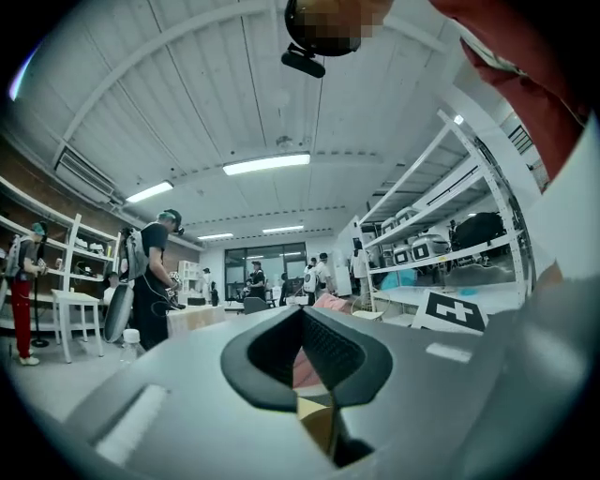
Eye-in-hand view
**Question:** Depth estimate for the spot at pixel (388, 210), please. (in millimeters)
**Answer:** 1876 mm

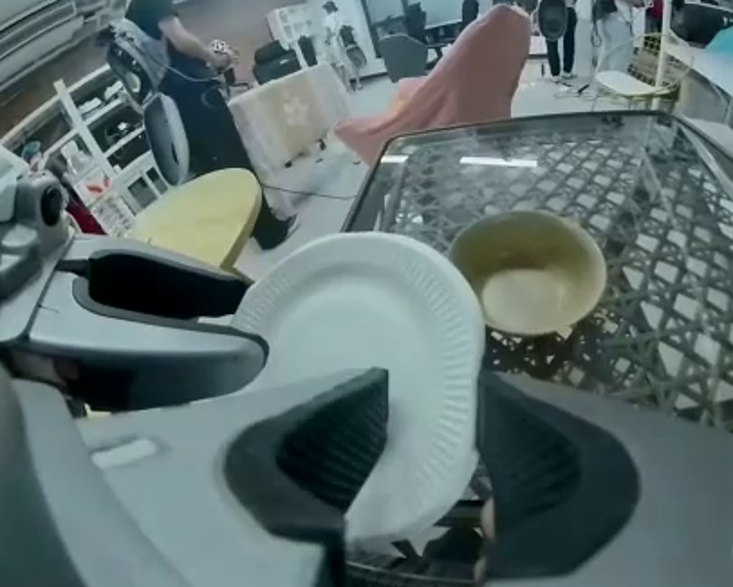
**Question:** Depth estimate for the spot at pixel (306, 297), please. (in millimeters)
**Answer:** 141 mm

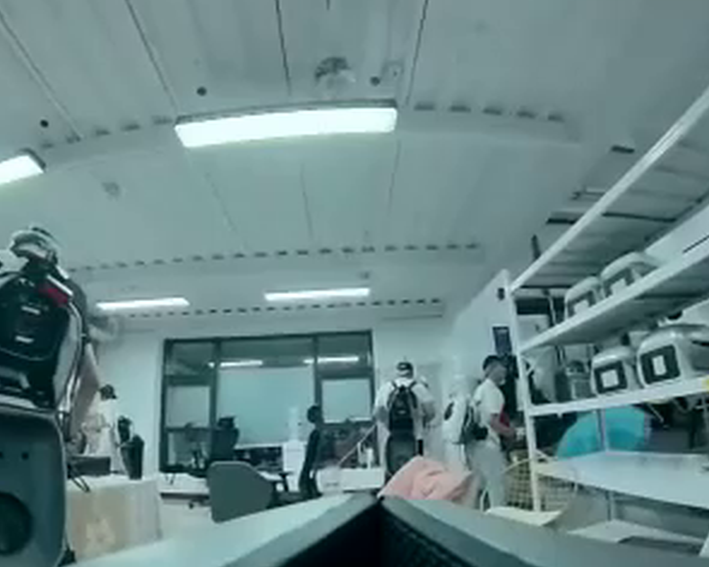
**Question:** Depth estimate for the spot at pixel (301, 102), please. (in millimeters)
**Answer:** 2150 mm

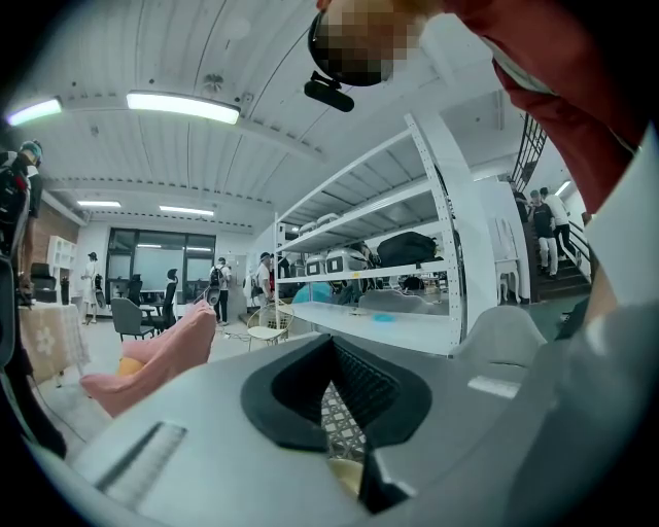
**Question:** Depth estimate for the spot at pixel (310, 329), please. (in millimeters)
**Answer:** 2422 mm

